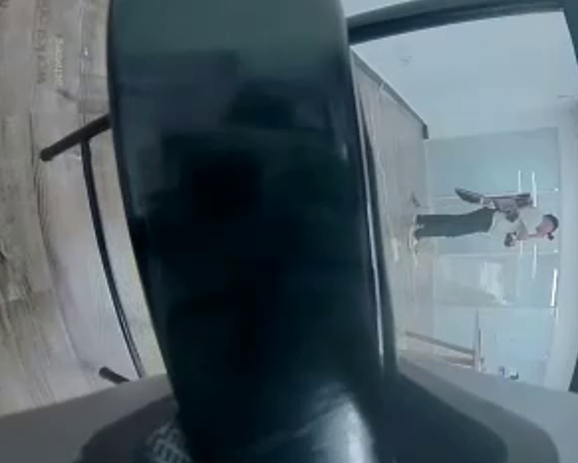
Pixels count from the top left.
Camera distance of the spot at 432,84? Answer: 92.9 inches
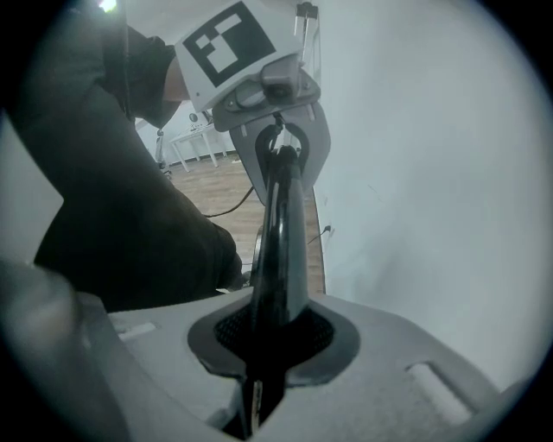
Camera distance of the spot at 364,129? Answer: 14.3 inches
